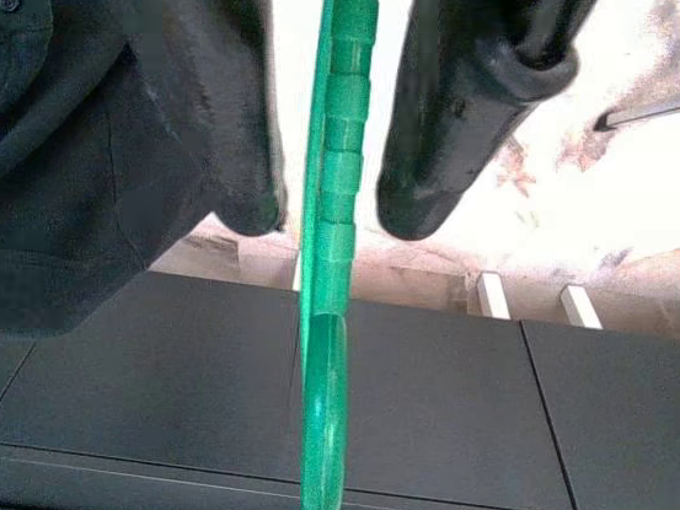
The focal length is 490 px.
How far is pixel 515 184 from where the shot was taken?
933 millimetres

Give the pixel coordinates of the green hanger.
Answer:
(326, 323)

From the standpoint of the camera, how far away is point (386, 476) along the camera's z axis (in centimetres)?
59.5

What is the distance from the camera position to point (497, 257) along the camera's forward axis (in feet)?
3.45

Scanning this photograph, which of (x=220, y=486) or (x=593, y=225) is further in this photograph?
(x=593, y=225)

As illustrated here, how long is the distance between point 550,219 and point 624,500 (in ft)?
1.73

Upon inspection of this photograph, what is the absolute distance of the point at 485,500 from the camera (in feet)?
1.94

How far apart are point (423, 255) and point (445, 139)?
999mm

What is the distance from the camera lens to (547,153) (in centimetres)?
88.9

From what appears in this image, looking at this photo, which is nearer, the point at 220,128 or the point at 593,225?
the point at 220,128

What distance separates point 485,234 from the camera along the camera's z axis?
39.88 inches

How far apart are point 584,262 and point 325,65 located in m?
1.10

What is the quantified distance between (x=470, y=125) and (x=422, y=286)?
107.5 centimetres

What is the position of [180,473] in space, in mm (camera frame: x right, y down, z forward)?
(-186, 254, 558)

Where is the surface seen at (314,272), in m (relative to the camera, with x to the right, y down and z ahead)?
(-0.004, 0.003, 0.083)

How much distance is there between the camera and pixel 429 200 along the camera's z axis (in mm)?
87

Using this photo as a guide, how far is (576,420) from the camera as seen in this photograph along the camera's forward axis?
0.70 meters
